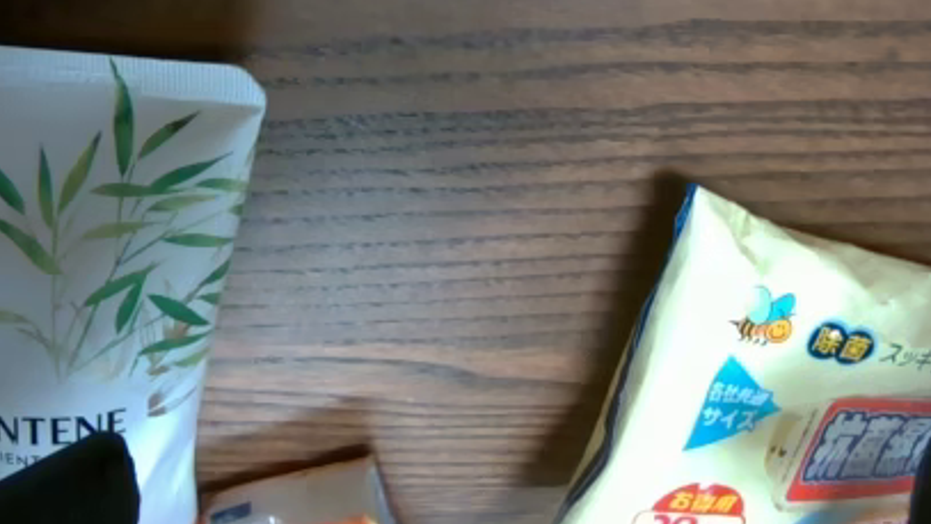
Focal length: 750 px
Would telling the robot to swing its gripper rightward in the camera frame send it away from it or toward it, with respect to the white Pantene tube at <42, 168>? Away from it.
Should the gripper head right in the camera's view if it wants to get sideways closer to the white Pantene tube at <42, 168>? No.
